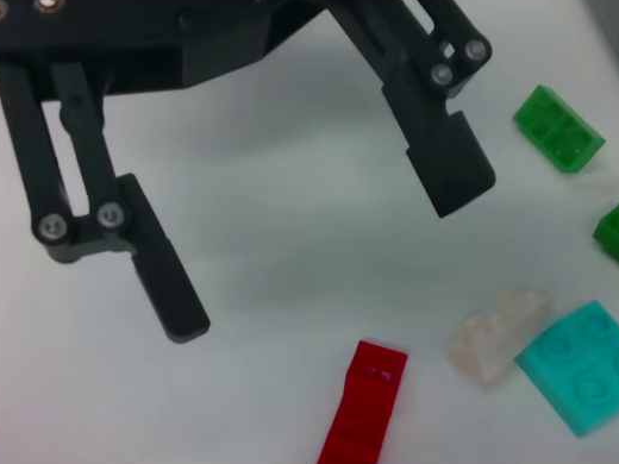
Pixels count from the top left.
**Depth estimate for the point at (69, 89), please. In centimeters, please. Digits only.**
15.3

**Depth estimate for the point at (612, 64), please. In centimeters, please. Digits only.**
29.6

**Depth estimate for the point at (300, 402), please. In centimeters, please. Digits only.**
21.5

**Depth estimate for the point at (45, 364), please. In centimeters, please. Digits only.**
22.4

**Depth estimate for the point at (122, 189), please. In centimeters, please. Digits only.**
15.1

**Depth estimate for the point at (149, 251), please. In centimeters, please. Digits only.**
15.1

